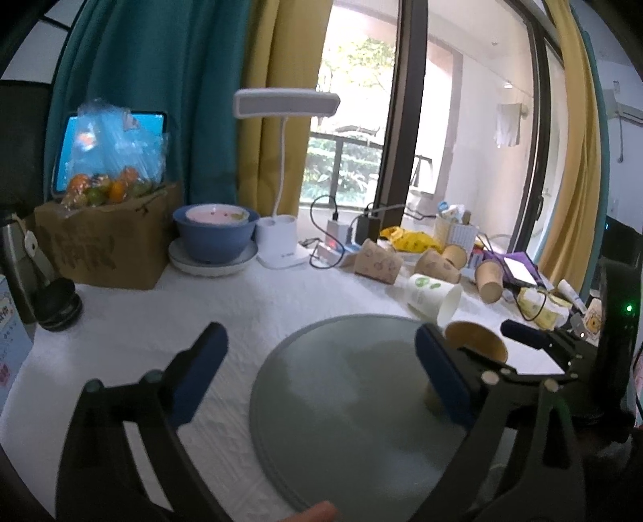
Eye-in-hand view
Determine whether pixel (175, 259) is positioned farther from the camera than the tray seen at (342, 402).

Yep.

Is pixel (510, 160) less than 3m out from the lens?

Yep.

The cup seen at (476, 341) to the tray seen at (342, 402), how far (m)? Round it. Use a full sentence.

A string stretched from the cup seen at (476, 341) to the tray seen at (342, 402) would measure 0.15m.

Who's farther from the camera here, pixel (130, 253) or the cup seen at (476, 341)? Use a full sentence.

Of pixel (130, 253) and the cup seen at (476, 341), the one farther from the camera is pixel (130, 253).

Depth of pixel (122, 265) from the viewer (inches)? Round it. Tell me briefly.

In this image, the depth of pixel (122, 265) is roughly 11in.

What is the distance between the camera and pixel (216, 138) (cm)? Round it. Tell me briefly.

From the lens, pixel (216, 138) is about 40cm away.

